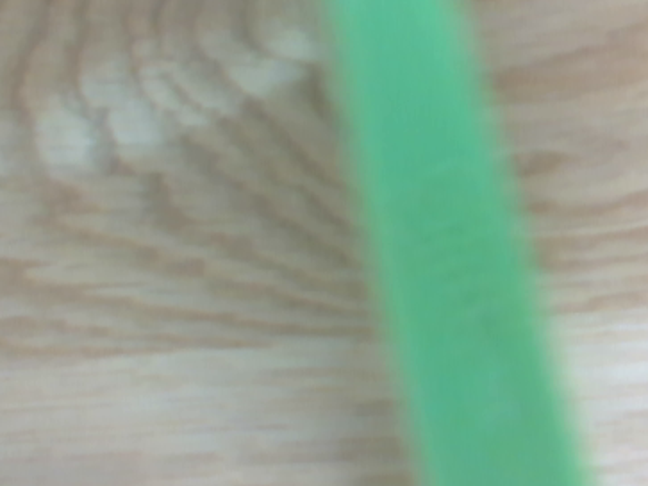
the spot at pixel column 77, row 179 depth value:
143 millimeters.
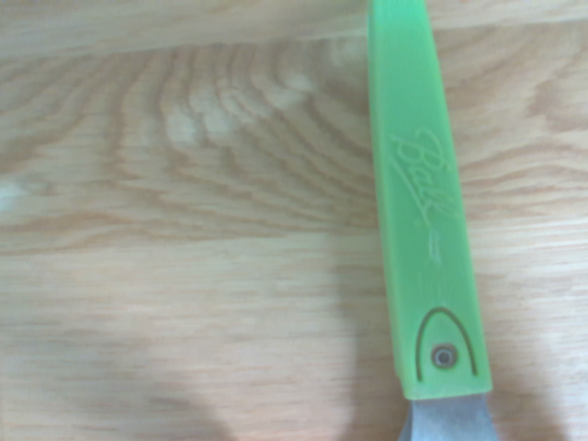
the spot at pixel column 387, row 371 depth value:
143 millimeters.
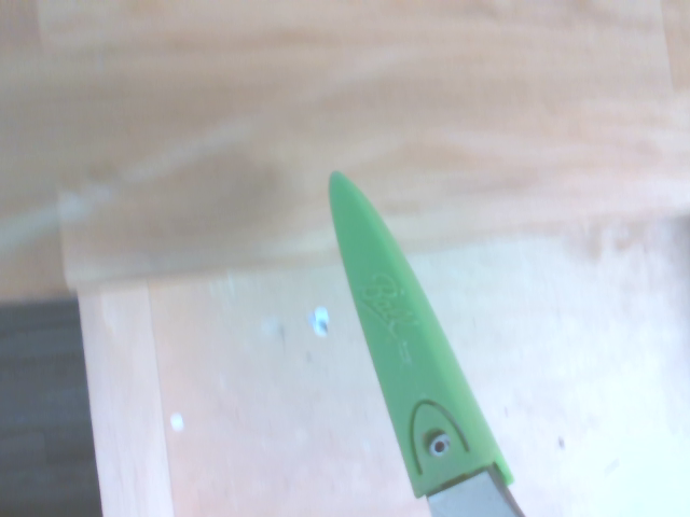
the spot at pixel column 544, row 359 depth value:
472 millimeters.
